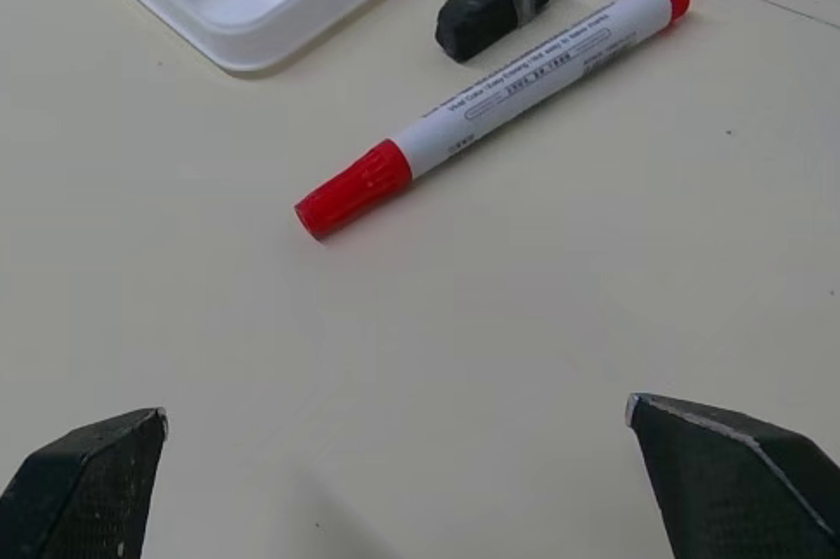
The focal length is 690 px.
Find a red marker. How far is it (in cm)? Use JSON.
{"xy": [497, 104], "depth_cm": 19.4}
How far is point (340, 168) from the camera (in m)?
0.211
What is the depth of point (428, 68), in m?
0.225
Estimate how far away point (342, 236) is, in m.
0.202
